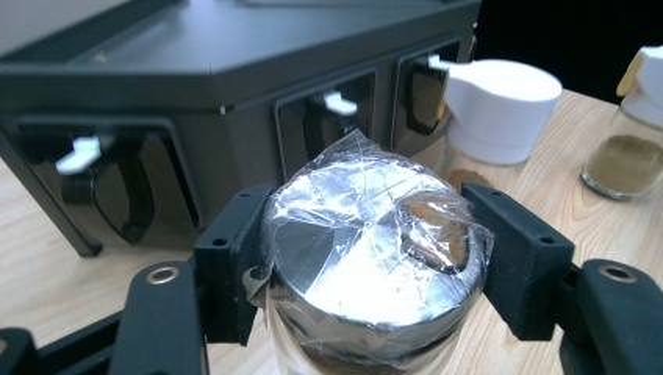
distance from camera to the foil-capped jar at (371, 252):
70 mm
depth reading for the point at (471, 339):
224 mm
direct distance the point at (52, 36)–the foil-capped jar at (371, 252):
269 mm
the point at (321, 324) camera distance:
64 mm
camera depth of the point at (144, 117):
184 mm
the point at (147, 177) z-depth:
202 mm
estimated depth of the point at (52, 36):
221 mm
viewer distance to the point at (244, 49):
273 mm
